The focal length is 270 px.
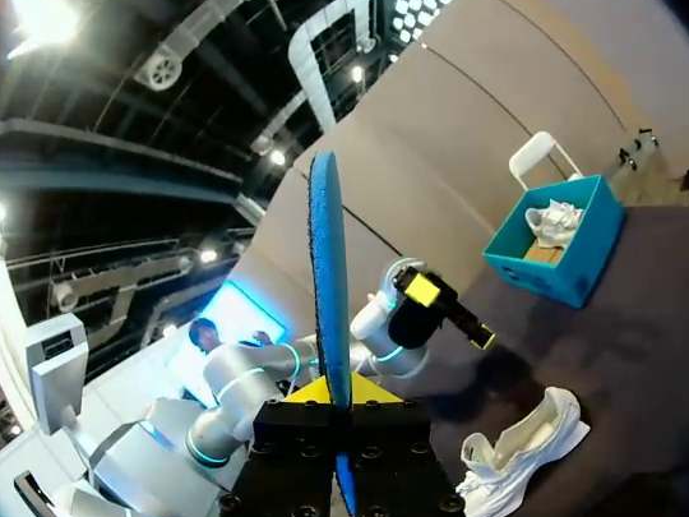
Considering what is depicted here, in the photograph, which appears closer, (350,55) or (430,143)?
(430,143)

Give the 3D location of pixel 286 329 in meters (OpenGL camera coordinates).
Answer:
(-0.485, -0.592, -2.147)

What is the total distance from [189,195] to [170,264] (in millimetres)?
1674

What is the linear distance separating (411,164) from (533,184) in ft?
3.23

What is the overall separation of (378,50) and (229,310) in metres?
5.67

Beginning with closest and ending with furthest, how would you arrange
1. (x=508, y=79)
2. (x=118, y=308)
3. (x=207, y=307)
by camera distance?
(x=508, y=79), (x=207, y=307), (x=118, y=308)

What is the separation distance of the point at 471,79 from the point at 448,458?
218.5cm

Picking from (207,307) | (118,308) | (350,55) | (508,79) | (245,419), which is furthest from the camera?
(350,55)

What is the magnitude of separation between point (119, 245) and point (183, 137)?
2.23 meters

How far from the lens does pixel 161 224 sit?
14.696ft

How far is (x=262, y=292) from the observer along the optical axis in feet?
7.11

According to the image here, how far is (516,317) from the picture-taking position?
24.65 inches

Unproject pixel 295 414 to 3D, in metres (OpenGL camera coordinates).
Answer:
(-0.017, -0.052, -0.078)

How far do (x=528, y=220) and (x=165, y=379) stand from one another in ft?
11.46

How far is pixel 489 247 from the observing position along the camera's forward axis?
77.3 cm

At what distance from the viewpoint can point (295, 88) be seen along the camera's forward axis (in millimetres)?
4642

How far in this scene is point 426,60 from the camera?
154.3 cm

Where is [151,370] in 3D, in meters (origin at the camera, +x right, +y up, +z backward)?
(-2.318, -1.298, -2.387)

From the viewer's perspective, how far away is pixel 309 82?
14.423ft

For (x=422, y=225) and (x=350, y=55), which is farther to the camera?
(x=350, y=55)

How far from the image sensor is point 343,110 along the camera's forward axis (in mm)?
5253

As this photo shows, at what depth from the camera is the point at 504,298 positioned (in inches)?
29.06

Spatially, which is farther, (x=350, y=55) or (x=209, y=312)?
(x=350, y=55)
